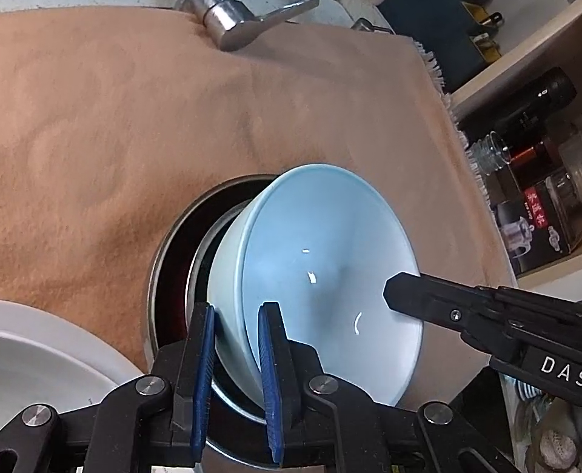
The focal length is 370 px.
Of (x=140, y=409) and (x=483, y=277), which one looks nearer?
(x=140, y=409)

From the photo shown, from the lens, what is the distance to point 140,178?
0.219 m

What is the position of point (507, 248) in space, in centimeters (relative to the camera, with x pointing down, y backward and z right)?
(2.2, -49.2, 32.6)

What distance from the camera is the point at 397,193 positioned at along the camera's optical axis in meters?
0.372

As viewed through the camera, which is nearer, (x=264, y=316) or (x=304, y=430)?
(x=304, y=430)

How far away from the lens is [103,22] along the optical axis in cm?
23.8

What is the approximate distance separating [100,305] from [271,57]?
0.269 metres

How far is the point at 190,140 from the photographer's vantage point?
0.250 metres

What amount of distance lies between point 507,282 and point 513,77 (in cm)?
28.6

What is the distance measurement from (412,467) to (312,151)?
0.279 metres

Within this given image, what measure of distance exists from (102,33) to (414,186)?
1.127 ft

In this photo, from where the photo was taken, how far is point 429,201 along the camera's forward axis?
405mm

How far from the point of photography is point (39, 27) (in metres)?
0.204

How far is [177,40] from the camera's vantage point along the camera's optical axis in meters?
0.273

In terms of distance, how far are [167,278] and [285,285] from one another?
0.185 ft

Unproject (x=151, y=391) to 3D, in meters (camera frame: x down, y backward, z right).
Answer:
(0.036, -0.075, -0.031)

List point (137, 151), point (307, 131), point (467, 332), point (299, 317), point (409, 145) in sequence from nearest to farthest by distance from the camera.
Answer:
point (467, 332) < point (299, 317) < point (137, 151) < point (307, 131) < point (409, 145)

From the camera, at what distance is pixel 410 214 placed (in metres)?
0.375

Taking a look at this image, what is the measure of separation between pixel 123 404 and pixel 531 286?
1.792 ft

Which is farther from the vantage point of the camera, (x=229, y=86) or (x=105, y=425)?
(x=229, y=86)

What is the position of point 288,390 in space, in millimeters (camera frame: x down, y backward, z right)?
(35, -80, 0)

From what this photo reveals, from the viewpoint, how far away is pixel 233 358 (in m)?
0.121

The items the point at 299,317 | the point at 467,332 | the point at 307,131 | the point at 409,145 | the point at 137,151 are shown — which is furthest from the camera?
the point at 409,145
